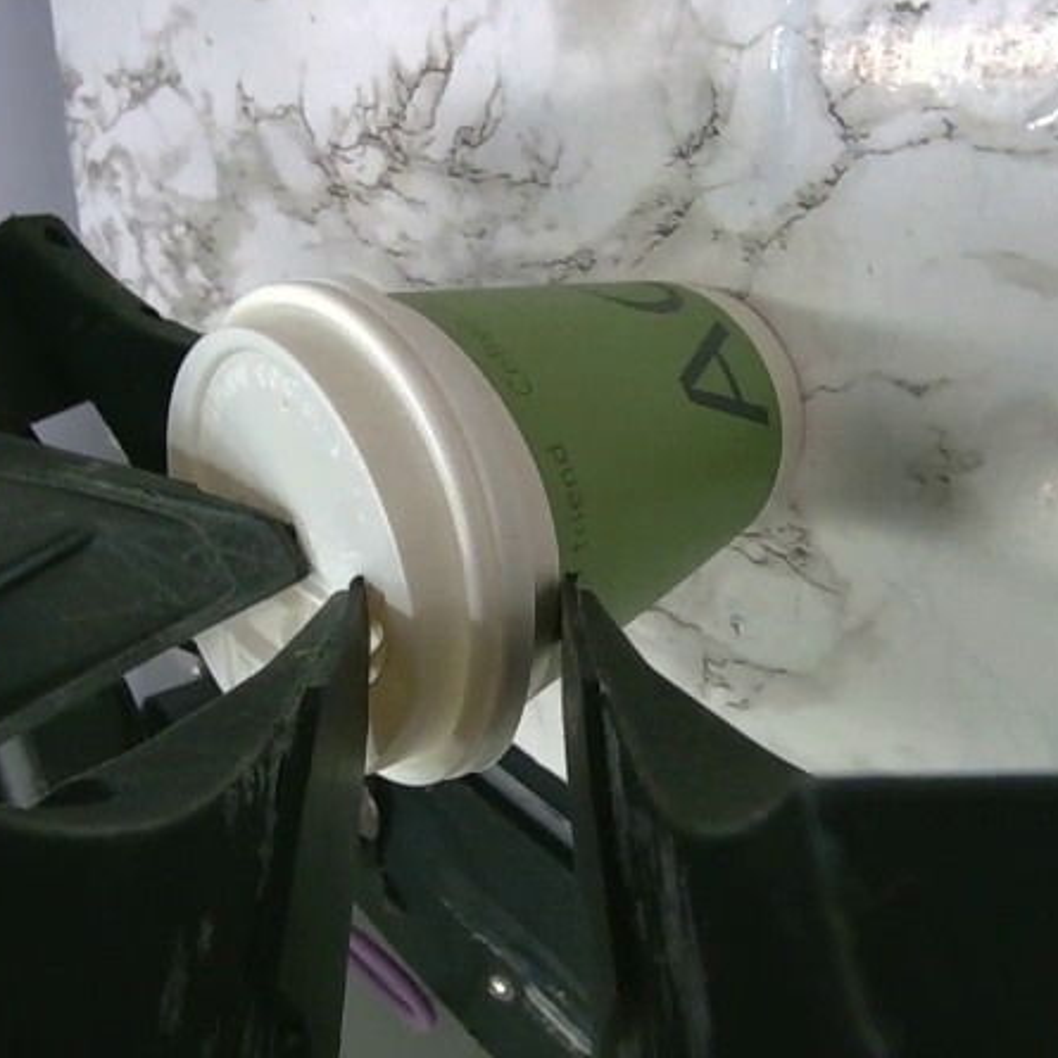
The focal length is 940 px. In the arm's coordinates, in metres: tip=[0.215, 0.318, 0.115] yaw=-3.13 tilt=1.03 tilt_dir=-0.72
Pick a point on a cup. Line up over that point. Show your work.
Cup: pixel (462, 450)
Going straight down, the gripper lands at: (633, 564)
Error right in the picture ≈ 0.003 m
Error up in the picture ≈ 0.028 m
Picture right, in the arm's axes = (cos(yaw), sin(yaw)) = (cos(-3.13), sin(-3.13)) = (-1.000, -0.012)
Picture up, in the arm's axes = (-sin(yaw), cos(yaw)) = (0.012, -1.000)
Move = error right × picture right + error up × picture up = 0.003 × (-1.000, -0.012) + 0.028 × (0.012, -1.000) = (-0.003, -0.028) m
Target = tip + move = (0.215, 0.318) + (-0.003, -0.028) = (0.212, 0.290) m
Length of the move = √((-0.003)² + (-0.028)²) = 0.028 m
Already lined up (within 0.02 m)? 0.028 ≥ 0.02, so no
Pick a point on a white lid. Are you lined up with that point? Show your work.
White lid: pixel (329, 410)
Going straight down, the gripper lands at: (633, 564)
Error right in the picture ≈ -0.012 m
Error up in the picture ≈ 0.033 m
Picture right, in the arm's axes = (cos(yaw), sin(yaw)) = (cos(-3.13), sin(-3.13)) = (-1.000, -0.012)
Picture up, in the arm's axes = (-sin(yaw), cos(yaw)) = (0.012, -1.000)
Move = error right × picture right + error up × picture up = -0.012 × (-1.000, -0.012) + 0.033 × (0.012, -1.000) = (0.012, -0.033) m
Target = tip + move = (0.215, 0.318) + (0.012, -0.033) = (0.227, 0.285) m
Length of the move = √(0.012² + (-0.033)²) = 0.035 m
Lined up (within 0.02 m)? 0.035 ≥ 0.02, so no
